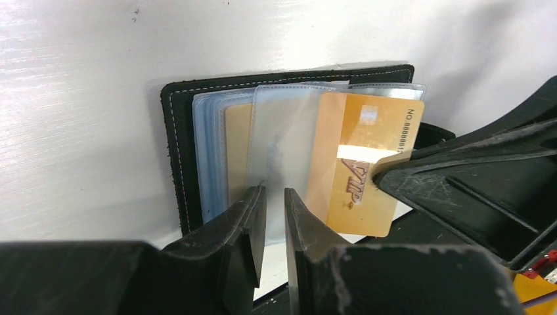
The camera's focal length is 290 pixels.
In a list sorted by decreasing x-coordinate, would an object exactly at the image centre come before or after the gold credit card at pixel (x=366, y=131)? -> after
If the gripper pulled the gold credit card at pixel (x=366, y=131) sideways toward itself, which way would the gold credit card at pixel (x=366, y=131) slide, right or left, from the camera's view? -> left
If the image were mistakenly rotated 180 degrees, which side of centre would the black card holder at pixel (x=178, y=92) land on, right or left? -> right
